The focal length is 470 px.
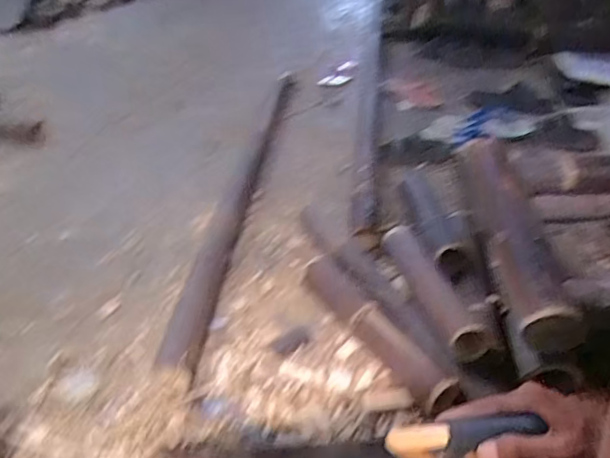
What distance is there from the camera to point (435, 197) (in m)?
1.061

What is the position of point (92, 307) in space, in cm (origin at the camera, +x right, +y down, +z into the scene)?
(-37.1, 13.7, 81.4)

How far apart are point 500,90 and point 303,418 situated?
114.8 cm

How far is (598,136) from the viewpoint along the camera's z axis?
120.3 centimetres

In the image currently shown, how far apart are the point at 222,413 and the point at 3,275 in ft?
1.648

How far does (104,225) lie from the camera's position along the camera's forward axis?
0.918m

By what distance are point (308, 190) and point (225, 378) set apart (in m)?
0.529

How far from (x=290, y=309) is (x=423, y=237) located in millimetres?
298

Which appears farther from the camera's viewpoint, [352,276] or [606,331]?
[352,276]

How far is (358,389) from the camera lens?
689 millimetres

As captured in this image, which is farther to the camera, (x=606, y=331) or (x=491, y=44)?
(x=491, y=44)

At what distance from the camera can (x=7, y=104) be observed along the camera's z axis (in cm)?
110.0

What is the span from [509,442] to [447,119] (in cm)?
108.7

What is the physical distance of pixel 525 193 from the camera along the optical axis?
2.967 feet

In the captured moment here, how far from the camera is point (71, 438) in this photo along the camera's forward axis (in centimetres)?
62.5

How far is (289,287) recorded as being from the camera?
86.2 cm

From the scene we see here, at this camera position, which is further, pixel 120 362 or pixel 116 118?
pixel 116 118

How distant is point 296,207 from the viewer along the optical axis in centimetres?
104.6

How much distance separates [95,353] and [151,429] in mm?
173

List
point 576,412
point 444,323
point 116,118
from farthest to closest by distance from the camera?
1. point 116,118
2. point 444,323
3. point 576,412

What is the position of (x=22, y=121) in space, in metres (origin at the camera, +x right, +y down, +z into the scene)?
(-0.692, -0.264, 1.142)

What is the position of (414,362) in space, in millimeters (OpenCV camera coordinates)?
(163, 198, 691)

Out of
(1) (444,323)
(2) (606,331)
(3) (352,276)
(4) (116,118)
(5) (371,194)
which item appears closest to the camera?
(2) (606,331)
